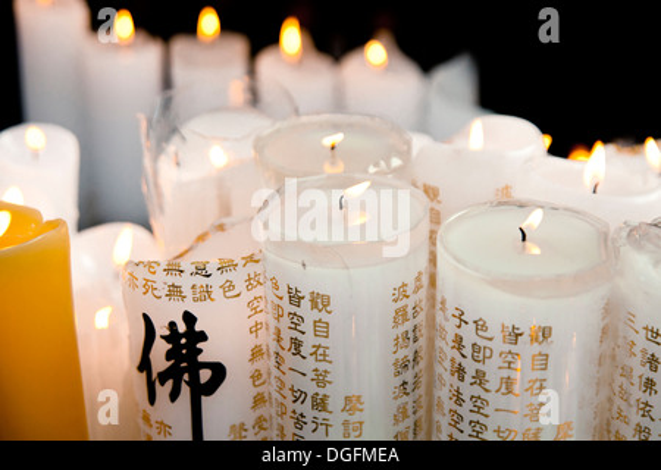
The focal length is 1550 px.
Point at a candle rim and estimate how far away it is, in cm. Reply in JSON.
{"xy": [535, 281], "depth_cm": 64.2}
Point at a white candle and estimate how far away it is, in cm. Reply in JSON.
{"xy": [345, 307], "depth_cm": 67.0}
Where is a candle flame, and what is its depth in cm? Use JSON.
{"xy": [595, 168], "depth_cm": 73.5}
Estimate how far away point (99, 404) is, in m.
0.788
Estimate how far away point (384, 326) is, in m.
0.680
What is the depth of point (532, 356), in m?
0.655
